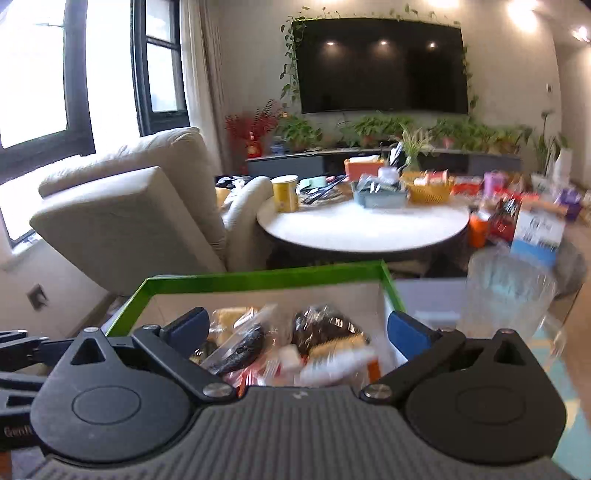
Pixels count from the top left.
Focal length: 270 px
Q: How much distance separates the camera from pixel (526,272), in metres?
A: 0.177 m
Q: Report the point-to-point distance between pixel (201,441) and pixel (522,163). Give it in metres.
A: 3.150 m
Q: From the camera, how far is pixel (223,451), in metres?
A: 0.037 m
Q: Camera-to-pixel (201,441) range, in metres?
A: 0.039 m
Q: Which has the lower depth value, pixel (290,251) or pixel (220,55)?
A: pixel (290,251)
